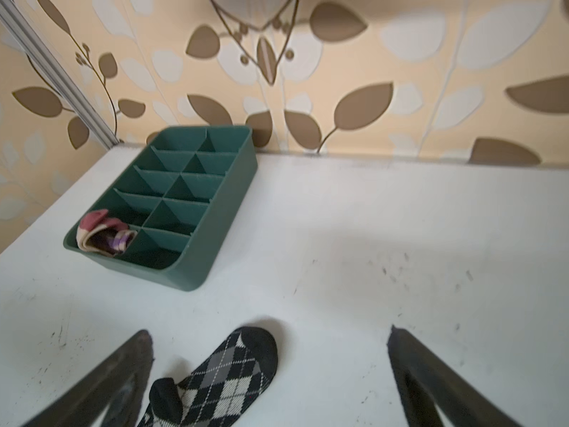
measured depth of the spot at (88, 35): 19.4 inches
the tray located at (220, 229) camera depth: 15.5 inches
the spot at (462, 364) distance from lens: 10.4 inches
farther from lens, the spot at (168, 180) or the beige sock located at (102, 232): the spot at (168, 180)
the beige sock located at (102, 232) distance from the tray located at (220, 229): 7.2 inches
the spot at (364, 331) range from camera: 11.7 inches
